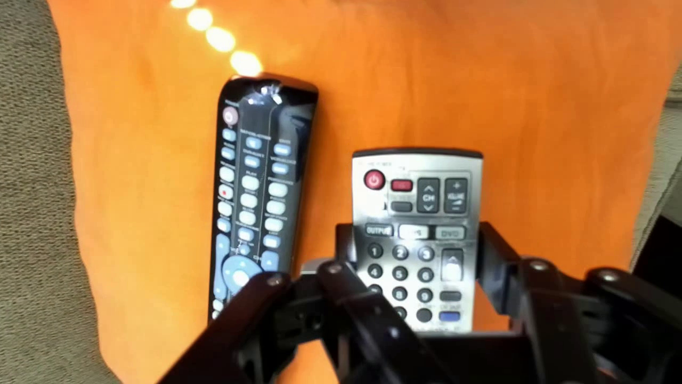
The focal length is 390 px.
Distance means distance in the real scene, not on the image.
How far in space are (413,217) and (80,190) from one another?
0.225 m

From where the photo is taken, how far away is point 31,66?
27.4cm

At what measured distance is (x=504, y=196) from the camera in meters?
0.206

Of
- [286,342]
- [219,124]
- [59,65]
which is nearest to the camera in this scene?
[286,342]

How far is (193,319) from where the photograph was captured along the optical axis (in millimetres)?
251

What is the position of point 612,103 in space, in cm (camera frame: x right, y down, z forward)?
(15.1, -5.2, 21.9)

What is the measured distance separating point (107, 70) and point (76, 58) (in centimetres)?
2.5

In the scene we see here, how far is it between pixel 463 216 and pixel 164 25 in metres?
0.183

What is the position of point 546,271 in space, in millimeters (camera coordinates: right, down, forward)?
(63, 24, 121)

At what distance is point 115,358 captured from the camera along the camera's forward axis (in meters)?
0.305

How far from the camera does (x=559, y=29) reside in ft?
0.726

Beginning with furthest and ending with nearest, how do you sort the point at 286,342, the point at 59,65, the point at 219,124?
the point at 59,65, the point at 219,124, the point at 286,342

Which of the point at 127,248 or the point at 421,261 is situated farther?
the point at 127,248

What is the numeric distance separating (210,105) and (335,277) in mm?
133

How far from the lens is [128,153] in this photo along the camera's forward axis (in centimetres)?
23.0

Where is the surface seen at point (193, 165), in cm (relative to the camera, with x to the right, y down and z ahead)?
(-8.3, -1.6, 21.7)

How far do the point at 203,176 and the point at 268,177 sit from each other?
0.160 feet

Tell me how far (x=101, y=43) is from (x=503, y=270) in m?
0.241

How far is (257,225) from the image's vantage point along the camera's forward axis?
0.651 ft

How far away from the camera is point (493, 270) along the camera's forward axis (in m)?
0.142

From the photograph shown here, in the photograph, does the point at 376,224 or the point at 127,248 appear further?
the point at 127,248

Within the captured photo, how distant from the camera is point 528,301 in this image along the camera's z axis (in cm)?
9.8

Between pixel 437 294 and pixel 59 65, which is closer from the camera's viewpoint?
pixel 437 294
